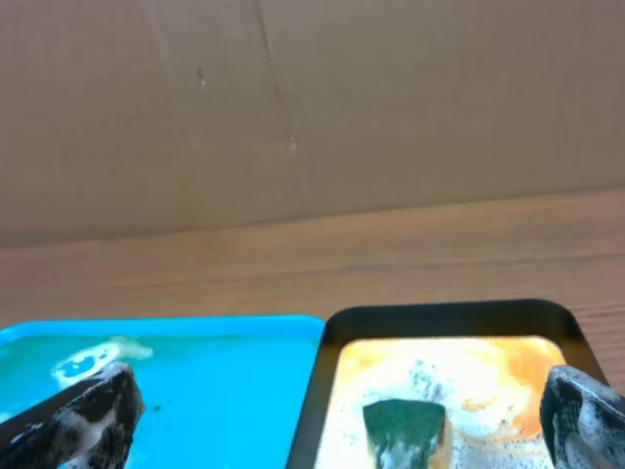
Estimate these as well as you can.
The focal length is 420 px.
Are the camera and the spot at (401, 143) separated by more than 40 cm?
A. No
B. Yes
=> B
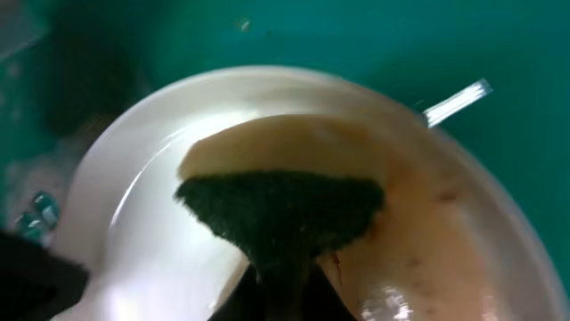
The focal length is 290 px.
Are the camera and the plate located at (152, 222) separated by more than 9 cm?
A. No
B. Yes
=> B
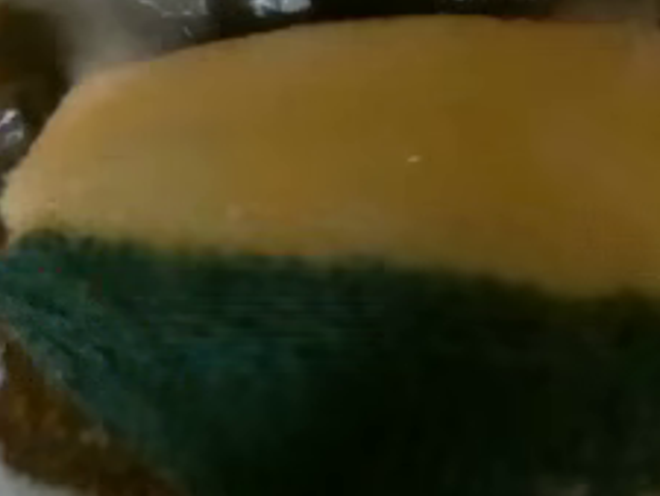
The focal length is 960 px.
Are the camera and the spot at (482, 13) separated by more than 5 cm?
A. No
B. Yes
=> B
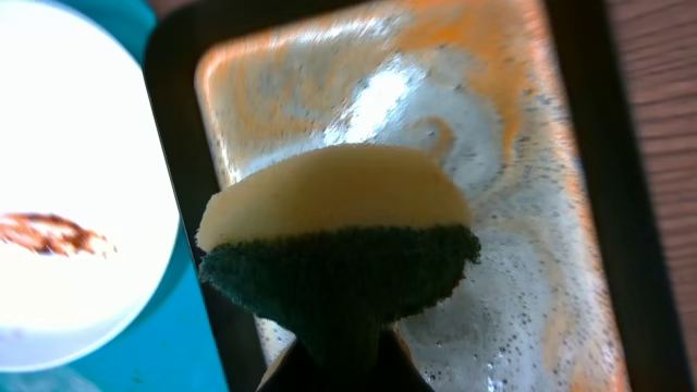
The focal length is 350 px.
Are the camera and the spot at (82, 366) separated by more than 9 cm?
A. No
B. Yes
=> B
